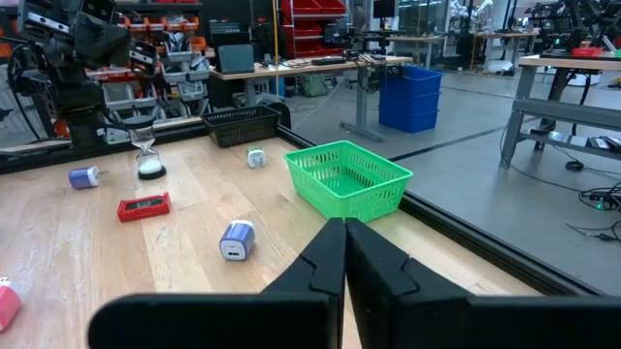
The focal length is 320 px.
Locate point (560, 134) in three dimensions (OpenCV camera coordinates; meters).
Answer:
(1.935, -0.324, 2.421)

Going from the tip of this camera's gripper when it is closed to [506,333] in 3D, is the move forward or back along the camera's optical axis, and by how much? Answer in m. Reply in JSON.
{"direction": "back", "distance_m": 0.074}

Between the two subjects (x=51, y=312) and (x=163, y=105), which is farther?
(x=163, y=105)

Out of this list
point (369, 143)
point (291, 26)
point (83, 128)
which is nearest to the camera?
point (83, 128)

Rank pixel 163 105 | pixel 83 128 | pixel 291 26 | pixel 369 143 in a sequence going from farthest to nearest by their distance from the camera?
pixel 291 26, pixel 369 143, pixel 163 105, pixel 83 128

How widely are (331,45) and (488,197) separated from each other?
3665 mm

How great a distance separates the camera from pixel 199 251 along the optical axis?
1.152 ft

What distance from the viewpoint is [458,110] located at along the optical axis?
158.53 inches

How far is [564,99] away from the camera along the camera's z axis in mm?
2516

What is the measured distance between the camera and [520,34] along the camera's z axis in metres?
5.404

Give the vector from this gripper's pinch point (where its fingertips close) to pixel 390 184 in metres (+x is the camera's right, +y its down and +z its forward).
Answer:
(0.081, -0.008, 0.256)

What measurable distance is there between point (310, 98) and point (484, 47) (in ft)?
11.425

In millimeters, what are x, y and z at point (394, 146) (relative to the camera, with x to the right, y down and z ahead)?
(770, -270, 2931)

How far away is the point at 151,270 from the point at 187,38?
6.932ft

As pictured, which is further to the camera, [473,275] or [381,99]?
[381,99]

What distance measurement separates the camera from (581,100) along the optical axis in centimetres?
245.1

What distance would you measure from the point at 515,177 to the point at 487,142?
29.24 inches

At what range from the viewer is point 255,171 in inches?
21.51

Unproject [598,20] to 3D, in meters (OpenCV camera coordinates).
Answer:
(1.878, -1.018, 2.047)

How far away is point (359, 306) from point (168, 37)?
90.22 inches

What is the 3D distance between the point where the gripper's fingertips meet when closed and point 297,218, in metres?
0.300

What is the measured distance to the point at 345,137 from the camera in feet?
10.318

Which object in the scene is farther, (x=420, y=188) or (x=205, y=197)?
(x=420, y=188)

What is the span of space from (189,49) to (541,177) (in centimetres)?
262.6

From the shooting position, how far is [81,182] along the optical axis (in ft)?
1.619

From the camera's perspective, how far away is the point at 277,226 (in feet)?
1.284

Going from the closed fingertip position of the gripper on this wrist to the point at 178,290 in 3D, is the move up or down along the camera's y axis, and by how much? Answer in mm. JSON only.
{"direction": "down", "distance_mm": 91}
